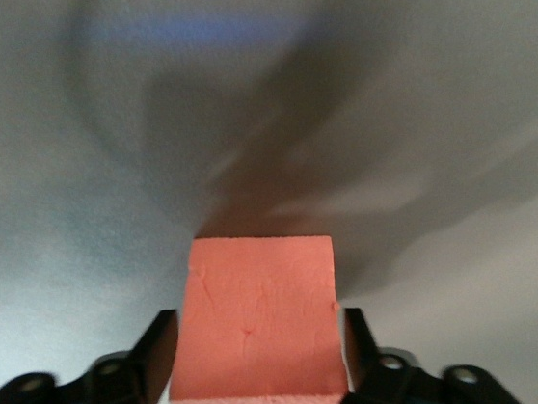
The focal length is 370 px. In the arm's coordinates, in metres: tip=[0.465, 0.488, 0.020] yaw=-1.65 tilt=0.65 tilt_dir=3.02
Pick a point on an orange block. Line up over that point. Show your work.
Orange block: at (258, 348)
Going straight down, the gripper lands at: (264, 275)
Gap right in the picture ≈ 0.002 m
Gap up in the picture ≈ 0.024 m, after correcting for the viewing angle (in raw pixels, the point is below the landing spot)
Picture right, in the arm's axes = (cos(yaw), sin(yaw)) = (cos(-1.65), sin(-1.65)) = (-0.079, -0.997)
Picture up, in the arm's axes = (-sin(yaw), cos(yaw)) = (0.997, -0.079)
Move = gap right * picture right + gap up * picture up = 0.002 * (-0.079, -0.997) + 0.024 * (0.997, -0.079) = (0.024, -0.004) m
Target = tip + move = (0.465, 0.488) + (0.024, -0.004) = (0.489, 0.484) m
Distance to move = sqrt(0.024^2 + (-0.004)^2) = 0.024 m
Lined up to begin with (within 0.02 m)? 0.024 >= 0.02, so no
